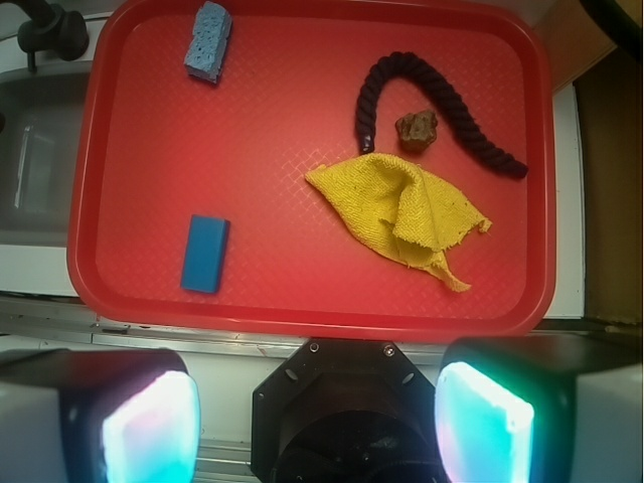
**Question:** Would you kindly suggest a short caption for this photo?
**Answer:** Assorted small items seen from above

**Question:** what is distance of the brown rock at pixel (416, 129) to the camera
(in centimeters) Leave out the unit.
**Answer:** 26.6

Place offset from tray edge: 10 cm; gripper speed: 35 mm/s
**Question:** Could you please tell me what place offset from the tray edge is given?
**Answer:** 10 cm

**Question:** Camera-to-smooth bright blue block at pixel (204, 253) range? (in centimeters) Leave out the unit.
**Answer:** 27.0

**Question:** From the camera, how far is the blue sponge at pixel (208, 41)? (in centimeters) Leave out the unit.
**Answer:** 27.5

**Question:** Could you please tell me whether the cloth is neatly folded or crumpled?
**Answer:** The cloth is crumpled, with loose folds.

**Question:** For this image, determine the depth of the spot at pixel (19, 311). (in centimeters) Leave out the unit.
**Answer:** 28.5

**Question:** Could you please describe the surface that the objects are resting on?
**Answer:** They are resting on a red tray with a raised rim and a fine textured pattern.

